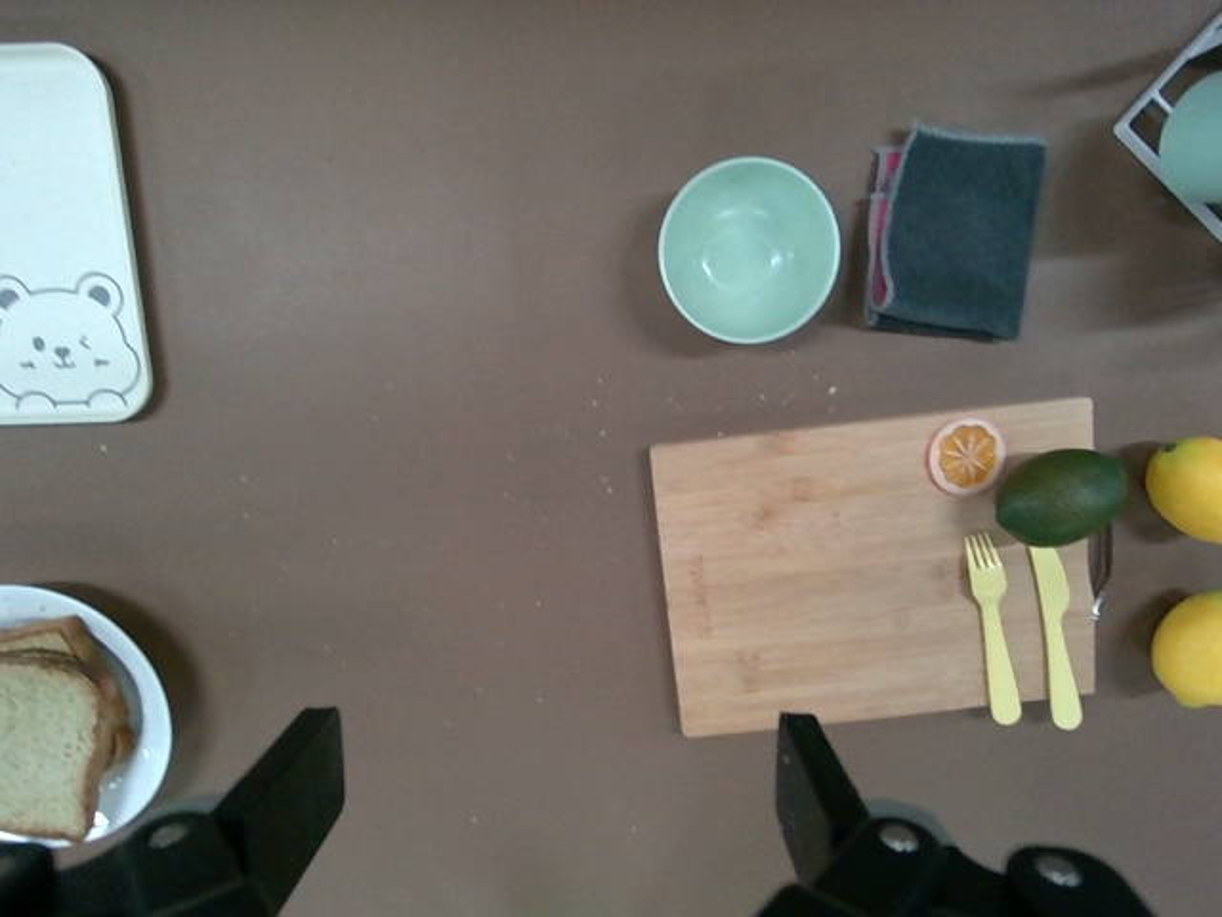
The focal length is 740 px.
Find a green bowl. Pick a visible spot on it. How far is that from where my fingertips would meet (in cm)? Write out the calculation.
Where the fingertips would meet: pixel (567, 730), depth ≈ 16.4 cm
Green bowl: pixel (749, 243), depth ≈ 52.4 cm
Ahead = object depth - fingertip depth = 52.4 - 16.4 = 36.0 cm
Right of the fingertips ≈ 10.6 cm
Down from the fingertips ≈ -21.5 cm
Total distance = √(ahead² + right² + down²) = √(36.0² + 10.6² + (-21.5)²) = 43.3 cm
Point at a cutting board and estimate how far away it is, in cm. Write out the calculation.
Position in the image: (816, 574)
Edge pixels: (870, 423), (901, 715)
Span in pixels = √((901 - 870)² + (715 - 423)²) = 294 px
Real span ≈ 23.7 cm
Depth = focal length × real span / span in pixels = 740 × 23.7 / 294 = 59.7 cm
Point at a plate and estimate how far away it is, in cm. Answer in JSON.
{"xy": [134, 782], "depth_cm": 59.4}
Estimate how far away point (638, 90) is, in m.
0.523
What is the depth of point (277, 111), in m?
0.531
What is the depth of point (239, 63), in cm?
52.6
